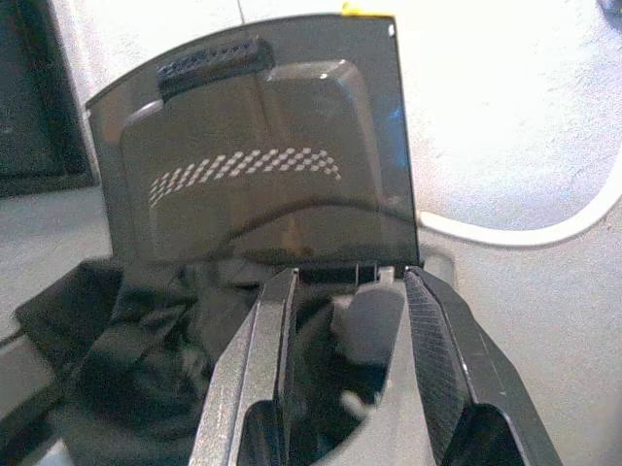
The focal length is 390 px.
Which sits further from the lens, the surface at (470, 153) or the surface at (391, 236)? Between the surface at (470, 153) and the surface at (391, 236), the one that lies farther from the camera is the surface at (470, 153).
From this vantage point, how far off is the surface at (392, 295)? By my estimate, the surface at (392, 295) is 354mm from the camera.
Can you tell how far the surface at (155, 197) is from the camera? Along the camera's viewing axis, the surface at (155, 197) is 520mm out.
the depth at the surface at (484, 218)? The surface at (484, 218) has a depth from the camera of 552mm.
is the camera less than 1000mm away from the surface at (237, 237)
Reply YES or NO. YES
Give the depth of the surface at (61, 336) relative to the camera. The distance between the lens and the surface at (61, 336) is 432mm.
